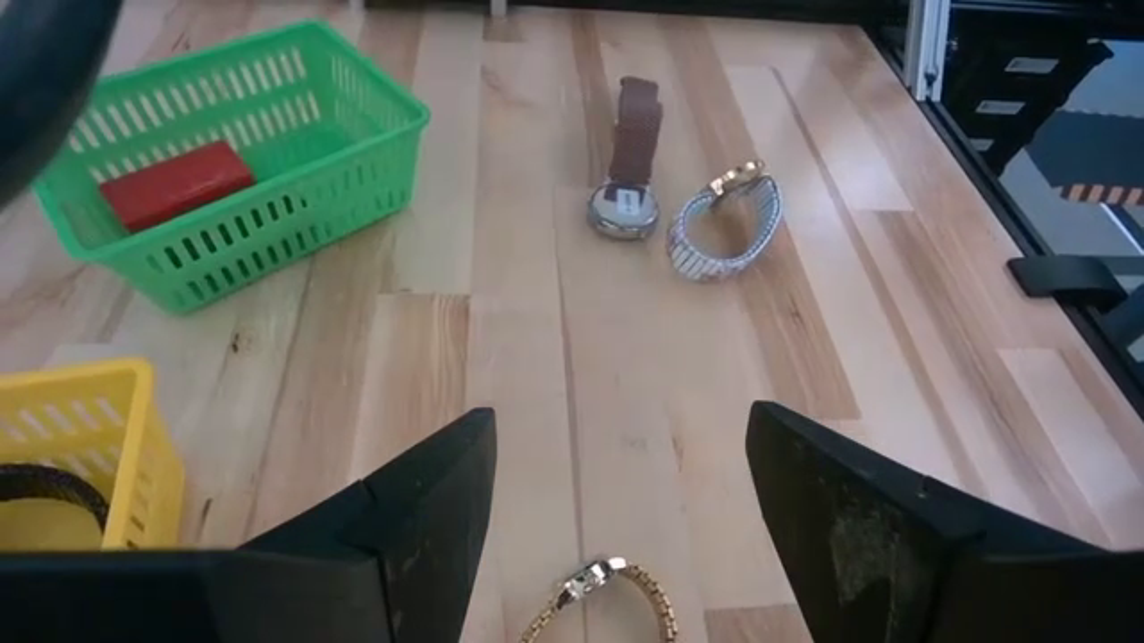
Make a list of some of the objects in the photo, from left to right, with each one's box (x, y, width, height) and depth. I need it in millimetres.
1. yellow plastic basket: [0, 359, 184, 189], 191 mm
2. dark braided bracelet: [0, 463, 109, 67], 195 mm
3. green plastic basket: [36, 21, 393, 292], 340 mm
4. red box: [100, 141, 154, 91], 282 mm
5. gold wristwatch: [520, 557, 157, 86], 193 mm
6. brown leather strap watch: [588, 77, 75, 162], 315 mm

